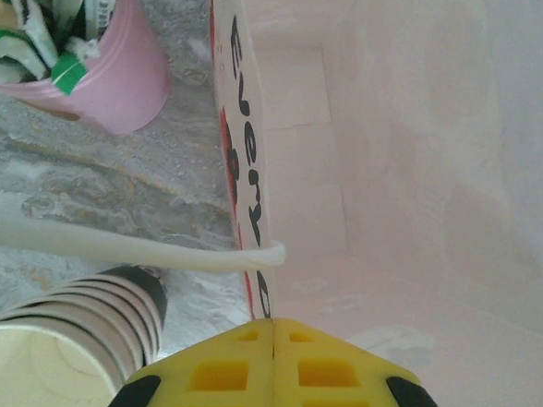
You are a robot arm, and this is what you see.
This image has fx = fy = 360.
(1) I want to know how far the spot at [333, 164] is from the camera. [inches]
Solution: 14.0 inches.
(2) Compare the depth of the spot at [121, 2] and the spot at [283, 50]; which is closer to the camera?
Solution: The spot at [121, 2].
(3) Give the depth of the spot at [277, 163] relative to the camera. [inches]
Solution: 13.5 inches.
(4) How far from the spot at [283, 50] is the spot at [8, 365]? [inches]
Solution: 12.4 inches.
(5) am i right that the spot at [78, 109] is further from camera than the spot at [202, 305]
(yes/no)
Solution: No.
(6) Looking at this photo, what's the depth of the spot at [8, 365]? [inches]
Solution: 7.6 inches.
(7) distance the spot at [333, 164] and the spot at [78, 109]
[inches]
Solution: 8.8 inches.
